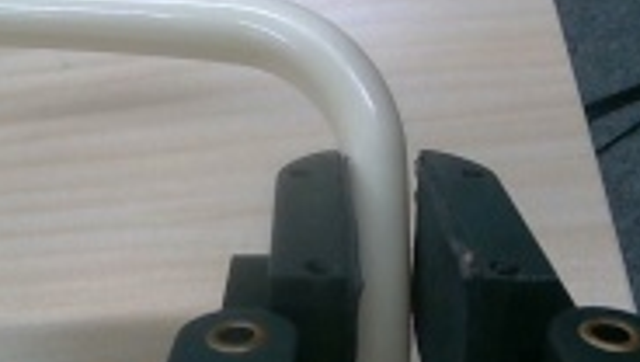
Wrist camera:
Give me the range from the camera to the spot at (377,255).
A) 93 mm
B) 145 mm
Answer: A
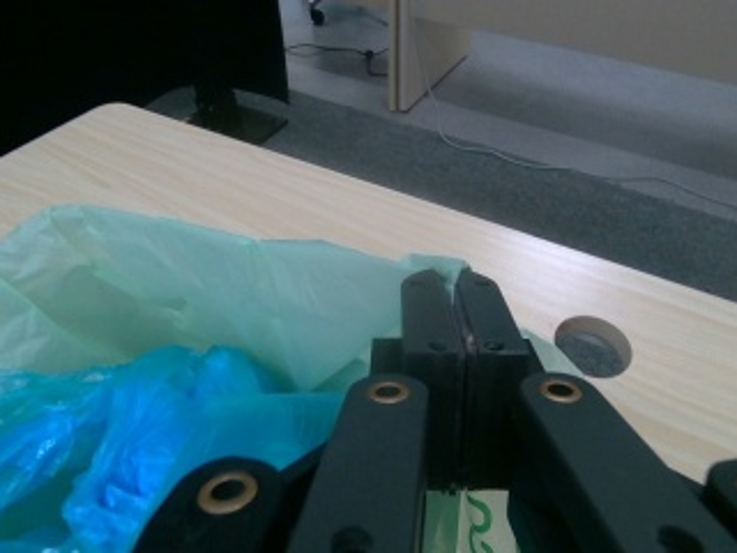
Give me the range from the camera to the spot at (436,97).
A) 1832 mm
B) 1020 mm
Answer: A
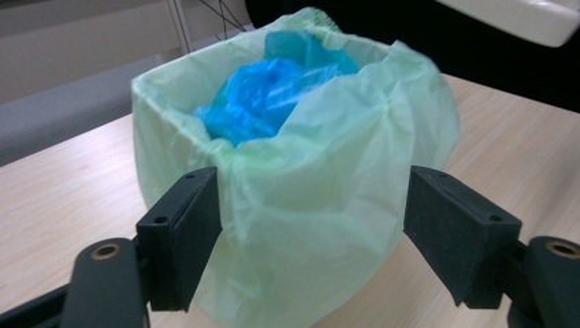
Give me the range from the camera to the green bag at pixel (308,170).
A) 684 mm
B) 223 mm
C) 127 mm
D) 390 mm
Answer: C
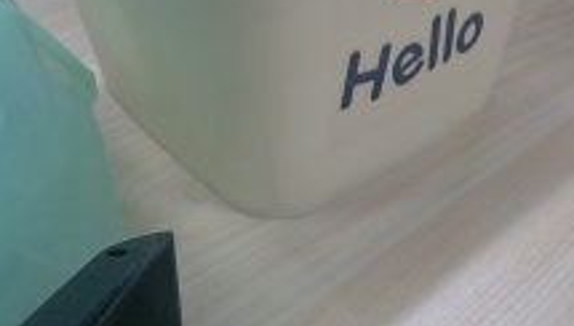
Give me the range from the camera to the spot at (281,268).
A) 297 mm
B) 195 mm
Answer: B
